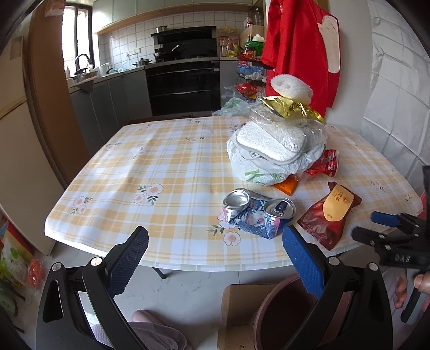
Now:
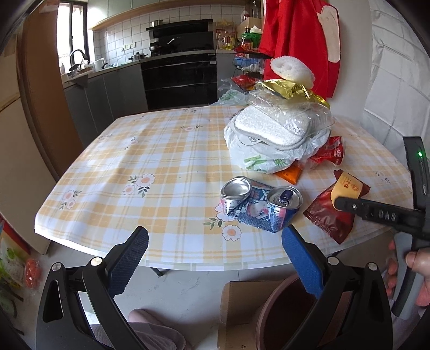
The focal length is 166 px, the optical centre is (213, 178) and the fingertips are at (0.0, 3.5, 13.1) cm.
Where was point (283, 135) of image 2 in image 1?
[280, 151]
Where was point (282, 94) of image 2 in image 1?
[280, 113]
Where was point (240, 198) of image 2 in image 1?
[240, 208]
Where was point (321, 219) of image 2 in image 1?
[313, 227]
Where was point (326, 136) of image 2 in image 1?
[320, 151]
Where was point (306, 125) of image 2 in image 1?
[301, 142]
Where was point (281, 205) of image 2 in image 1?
[276, 215]
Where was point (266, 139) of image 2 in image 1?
[265, 154]
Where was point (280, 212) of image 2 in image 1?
[275, 221]
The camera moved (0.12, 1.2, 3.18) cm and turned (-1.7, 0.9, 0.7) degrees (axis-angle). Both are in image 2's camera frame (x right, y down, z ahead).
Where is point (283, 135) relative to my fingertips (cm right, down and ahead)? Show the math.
Same point in image 1: (280, 151)
Lens distortion: too large to triangulate
Depth by eye ≈ 24.9 cm
Right of the camera ≈ 11.5 cm
Down from the camera ≈ -7.2 cm
Offset = (right, down, depth) − fingertips = (11.5, -7.2, 24.9) − (0.0, 3.5, 13.1) = (11.5, -10.7, 11.8) cm
Would closing now pinch that exact spot? no
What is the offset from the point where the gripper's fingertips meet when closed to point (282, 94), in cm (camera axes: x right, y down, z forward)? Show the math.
Same point in image 1: (280, 113)
Lens distortion: too large to triangulate
Depth by eye ≈ 24.1 cm
Right of the camera ≈ 11.7 cm
Down from the camera ≈ -14.5 cm
Offset = (right, down, depth) − fingertips = (11.7, -14.5, 24.1) − (0.0, 3.5, 13.1) = (11.7, -18.0, 11.0) cm
Would closing now pinch that exact spot? no
